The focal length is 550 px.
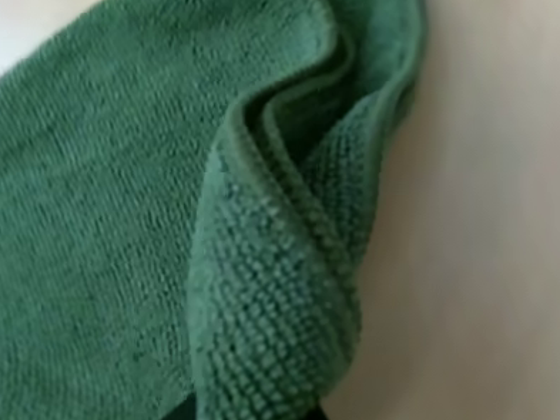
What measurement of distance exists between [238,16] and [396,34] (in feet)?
0.16

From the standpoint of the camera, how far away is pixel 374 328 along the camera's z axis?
156 millimetres

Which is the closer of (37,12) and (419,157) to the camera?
(419,157)

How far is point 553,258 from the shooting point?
145mm

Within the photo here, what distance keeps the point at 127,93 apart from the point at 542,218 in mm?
128

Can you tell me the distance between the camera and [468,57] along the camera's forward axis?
0.16 m

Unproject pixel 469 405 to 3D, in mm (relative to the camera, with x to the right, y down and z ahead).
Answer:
(52, 53, 144)

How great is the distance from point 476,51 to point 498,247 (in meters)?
0.06

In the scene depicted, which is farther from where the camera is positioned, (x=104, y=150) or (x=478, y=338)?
(x=104, y=150)

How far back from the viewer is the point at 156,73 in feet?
0.58

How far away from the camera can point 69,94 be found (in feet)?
0.59

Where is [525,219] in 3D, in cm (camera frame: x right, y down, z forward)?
(6.8, 0.3, 14.9)

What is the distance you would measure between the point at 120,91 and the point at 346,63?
0.07m

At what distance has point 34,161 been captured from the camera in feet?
0.60

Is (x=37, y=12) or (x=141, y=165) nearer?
(x=141, y=165)

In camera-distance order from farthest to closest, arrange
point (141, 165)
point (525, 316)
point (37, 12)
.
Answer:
point (37, 12) → point (141, 165) → point (525, 316)

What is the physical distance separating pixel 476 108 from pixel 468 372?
7.6 cm

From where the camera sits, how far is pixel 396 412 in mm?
150

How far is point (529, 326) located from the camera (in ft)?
0.47

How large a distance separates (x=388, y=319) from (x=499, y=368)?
1.30 inches

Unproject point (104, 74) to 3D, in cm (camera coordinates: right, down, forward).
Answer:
(-5.4, -4.2, 17.9)

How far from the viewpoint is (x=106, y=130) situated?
0.18m

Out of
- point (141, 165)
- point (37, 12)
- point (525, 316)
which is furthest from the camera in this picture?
point (37, 12)
